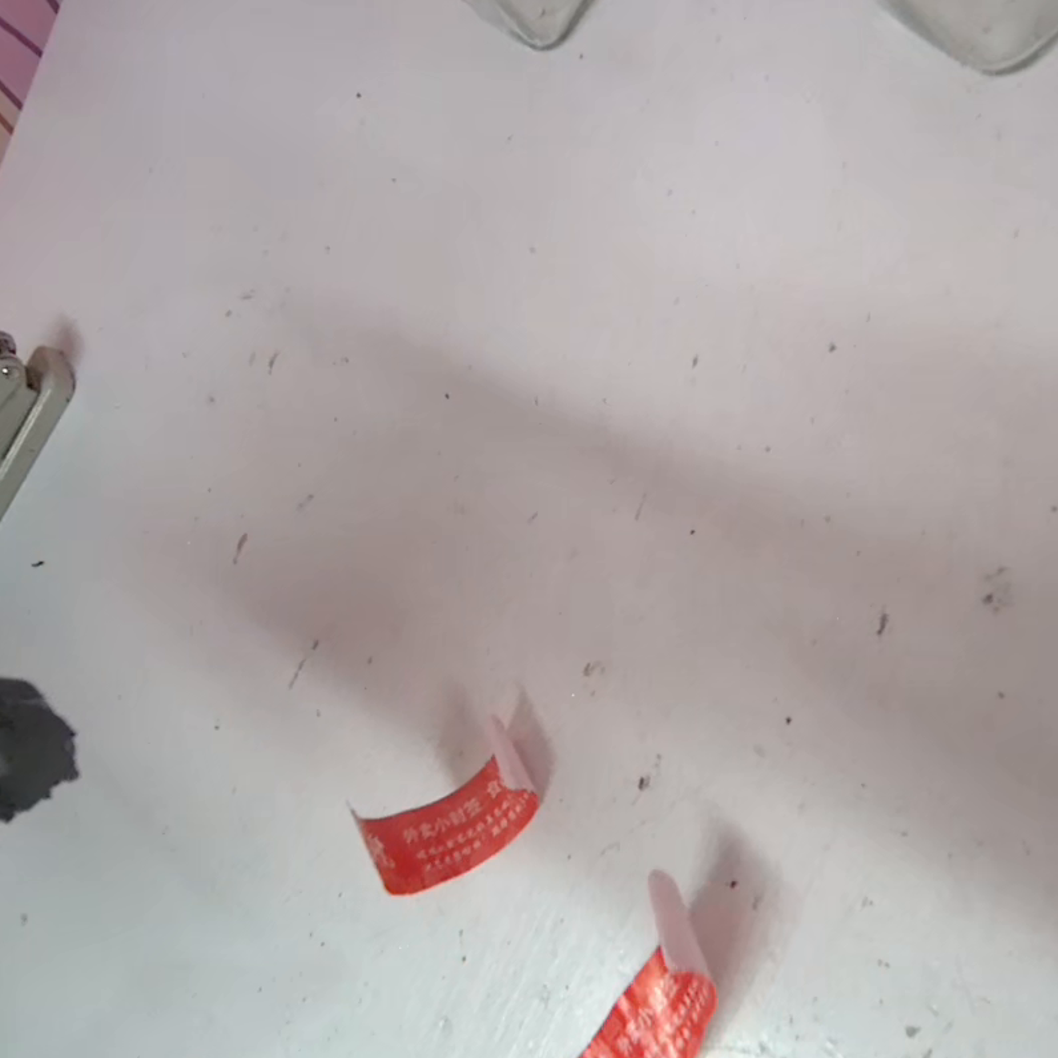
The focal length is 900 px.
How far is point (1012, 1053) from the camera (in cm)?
16.6
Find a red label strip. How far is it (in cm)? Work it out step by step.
Position in the image: (426, 844)
Edge pixels: (373, 861), (535, 793)
Size in pixels = sqrt((535 - 373)^2 + (861 - 793)^2) = 176 px
True size: about 4.2 cm
Depth = focal length * true size / size in pixels = 900 * 4.2 / 176 = 21.5 cm
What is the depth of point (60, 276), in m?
0.430
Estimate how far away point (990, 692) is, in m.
0.179
